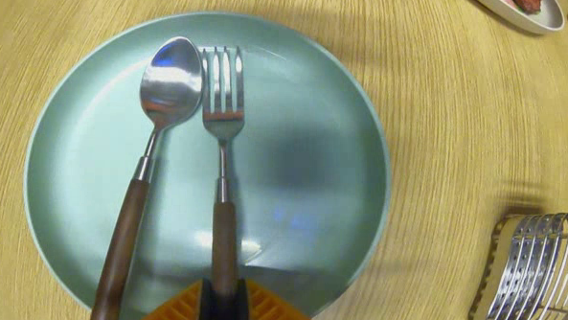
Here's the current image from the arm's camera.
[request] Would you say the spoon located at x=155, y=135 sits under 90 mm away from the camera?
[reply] no
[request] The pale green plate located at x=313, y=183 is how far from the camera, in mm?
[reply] Around 180 mm.
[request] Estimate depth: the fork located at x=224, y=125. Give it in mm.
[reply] Roughly 183 mm from the viewpoint.
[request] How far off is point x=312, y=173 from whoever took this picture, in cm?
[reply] Around 18.1 cm.
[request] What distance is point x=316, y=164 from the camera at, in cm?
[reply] 18.1 cm from the camera.
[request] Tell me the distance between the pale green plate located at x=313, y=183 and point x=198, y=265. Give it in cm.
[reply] Close to 8.7 cm.
